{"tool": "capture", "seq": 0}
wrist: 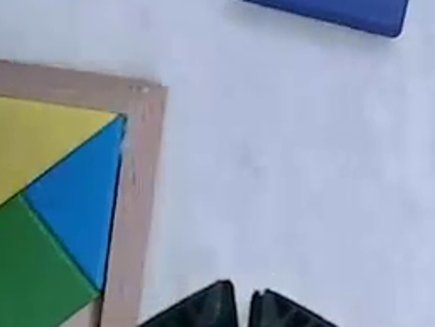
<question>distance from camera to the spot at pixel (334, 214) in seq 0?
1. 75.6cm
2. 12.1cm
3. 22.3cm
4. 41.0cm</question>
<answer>3</answer>
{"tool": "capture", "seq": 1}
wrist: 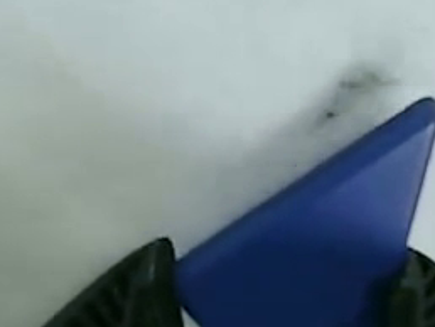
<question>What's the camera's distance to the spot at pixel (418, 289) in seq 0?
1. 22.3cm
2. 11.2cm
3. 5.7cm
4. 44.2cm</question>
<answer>1</answer>
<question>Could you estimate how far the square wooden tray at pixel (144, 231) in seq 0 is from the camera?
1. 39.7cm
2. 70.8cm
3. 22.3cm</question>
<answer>3</answer>
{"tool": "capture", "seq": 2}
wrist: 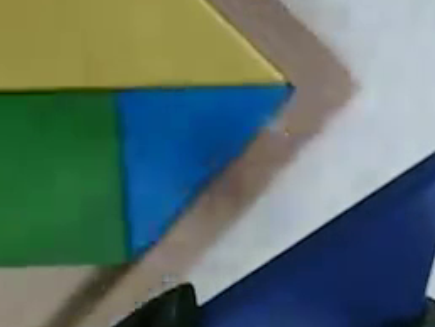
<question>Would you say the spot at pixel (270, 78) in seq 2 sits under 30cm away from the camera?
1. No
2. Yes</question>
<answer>2</answer>
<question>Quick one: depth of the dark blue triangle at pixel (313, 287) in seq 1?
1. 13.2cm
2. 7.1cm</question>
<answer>1</answer>
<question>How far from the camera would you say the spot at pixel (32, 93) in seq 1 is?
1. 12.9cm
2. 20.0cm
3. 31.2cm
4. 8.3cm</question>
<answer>1</answer>
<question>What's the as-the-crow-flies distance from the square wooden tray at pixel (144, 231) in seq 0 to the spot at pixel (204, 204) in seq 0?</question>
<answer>1.9cm</answer>
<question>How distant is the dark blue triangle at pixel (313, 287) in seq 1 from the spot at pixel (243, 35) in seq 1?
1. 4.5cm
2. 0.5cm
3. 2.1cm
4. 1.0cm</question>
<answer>1</answer>
